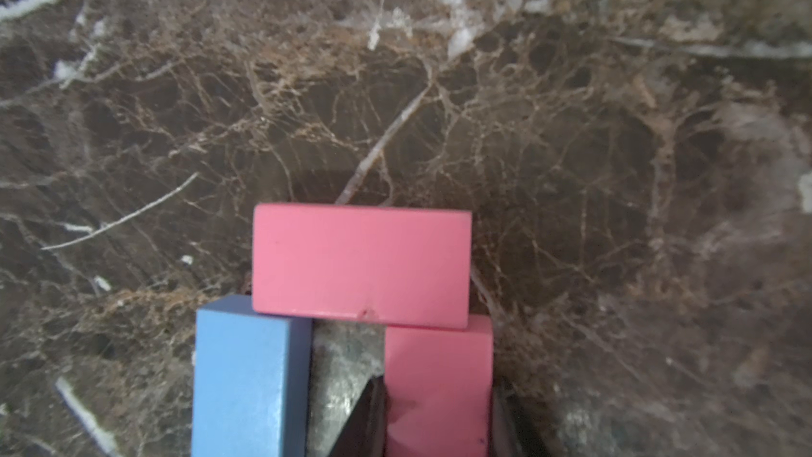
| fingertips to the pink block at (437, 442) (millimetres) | 12 |
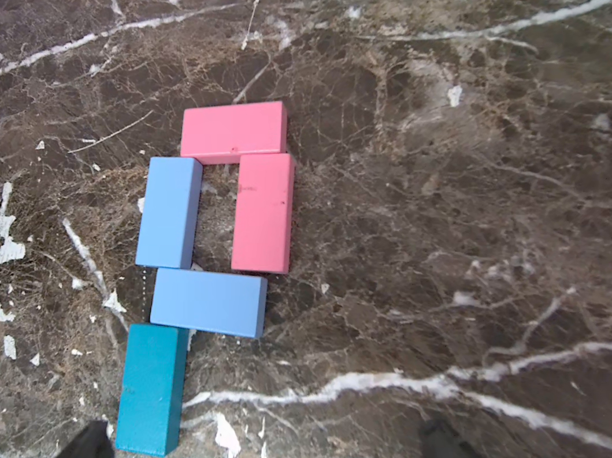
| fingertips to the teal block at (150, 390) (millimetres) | 130 |
